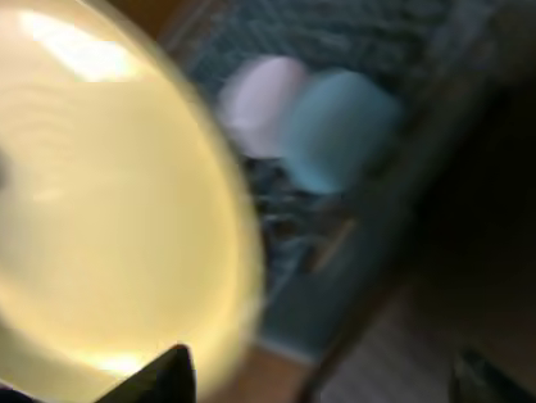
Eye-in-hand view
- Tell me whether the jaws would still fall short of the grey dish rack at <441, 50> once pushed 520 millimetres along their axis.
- No
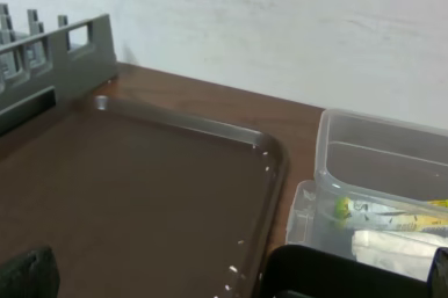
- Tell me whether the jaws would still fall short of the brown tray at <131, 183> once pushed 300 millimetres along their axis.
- No
